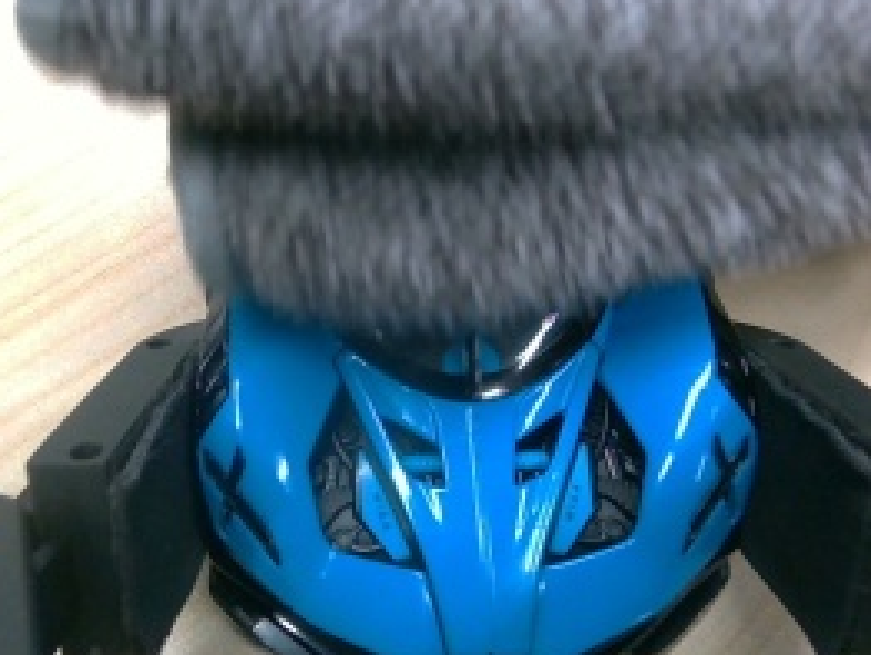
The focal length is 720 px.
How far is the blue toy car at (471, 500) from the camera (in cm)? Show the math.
Actual span ~ 5.7 cm
Endpoints: (208, 508), (747, 492)
Apparent span = sqrt((747 - 208)**2 + (508 - 492)**2) = 539 px
Depth = focal length * actual span / apparent span = 720 * 5.7 / 539 = 7.6 cm
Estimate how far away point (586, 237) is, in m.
0.070
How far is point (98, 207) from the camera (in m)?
0.132
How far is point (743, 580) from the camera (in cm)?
9.9
